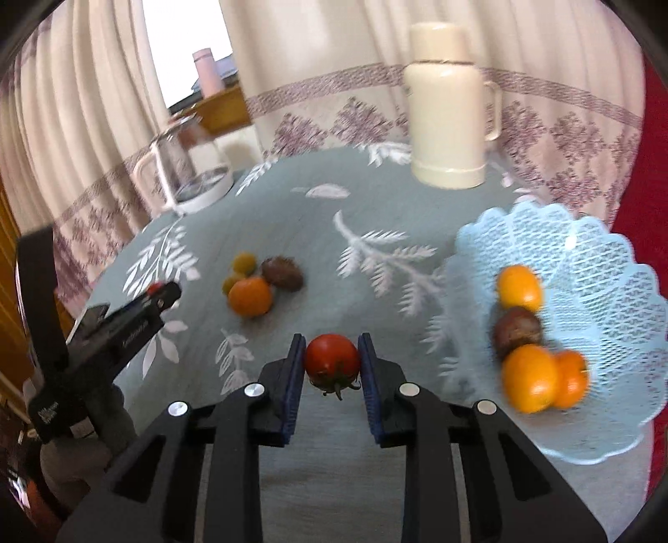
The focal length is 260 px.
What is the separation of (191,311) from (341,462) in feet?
0.723

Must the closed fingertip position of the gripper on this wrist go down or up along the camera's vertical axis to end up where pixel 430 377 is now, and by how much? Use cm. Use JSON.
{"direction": "down", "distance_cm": 3.3}

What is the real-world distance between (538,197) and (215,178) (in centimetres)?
57.1

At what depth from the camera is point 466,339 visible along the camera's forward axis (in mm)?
169

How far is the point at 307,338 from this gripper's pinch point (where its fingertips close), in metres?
0.078

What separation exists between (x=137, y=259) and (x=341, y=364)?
45.9 cm

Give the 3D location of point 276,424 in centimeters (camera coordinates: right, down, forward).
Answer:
(-1.7, 4.5, 6.6)

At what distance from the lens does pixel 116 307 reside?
29.4 centimetres

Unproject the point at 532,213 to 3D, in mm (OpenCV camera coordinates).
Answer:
(184, -56, 178)

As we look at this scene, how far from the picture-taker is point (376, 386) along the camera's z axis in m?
0.082

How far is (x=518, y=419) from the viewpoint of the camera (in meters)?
0.098

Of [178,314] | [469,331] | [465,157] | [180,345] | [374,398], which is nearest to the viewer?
[374,398]

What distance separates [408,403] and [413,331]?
0.121 metres

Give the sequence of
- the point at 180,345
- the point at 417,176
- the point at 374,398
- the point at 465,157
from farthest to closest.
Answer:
1. the point at 417,176
2. the point at 465,157
3. the point at 180,345
4. the point at 374,398

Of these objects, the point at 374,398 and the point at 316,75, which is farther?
the point at 316,75

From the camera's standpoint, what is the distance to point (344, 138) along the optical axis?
1.801 feet

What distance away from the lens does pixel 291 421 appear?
72mm

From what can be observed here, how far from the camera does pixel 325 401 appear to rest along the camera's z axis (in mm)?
161

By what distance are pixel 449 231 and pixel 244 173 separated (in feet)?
1.552

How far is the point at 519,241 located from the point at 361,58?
48.0cm

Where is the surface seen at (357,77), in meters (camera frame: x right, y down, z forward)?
(0.054, -0.423, 0.427)

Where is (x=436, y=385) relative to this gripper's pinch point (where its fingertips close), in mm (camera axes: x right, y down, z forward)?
(69, 38, 22)

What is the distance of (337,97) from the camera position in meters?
0.479

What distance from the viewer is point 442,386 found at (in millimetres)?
150

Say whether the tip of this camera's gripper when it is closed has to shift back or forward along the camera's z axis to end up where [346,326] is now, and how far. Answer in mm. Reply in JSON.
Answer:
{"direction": "forward", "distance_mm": 73}

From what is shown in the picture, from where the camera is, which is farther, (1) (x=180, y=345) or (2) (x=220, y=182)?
(2) (x=220, y=182)
